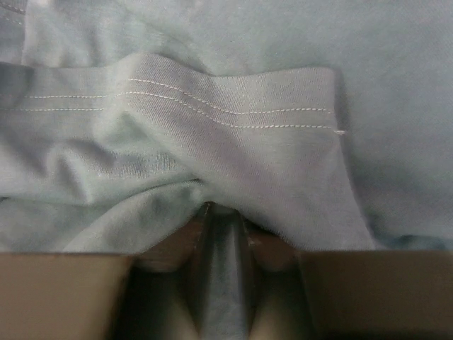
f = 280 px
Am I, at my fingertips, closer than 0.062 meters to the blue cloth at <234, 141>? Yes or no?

Yes

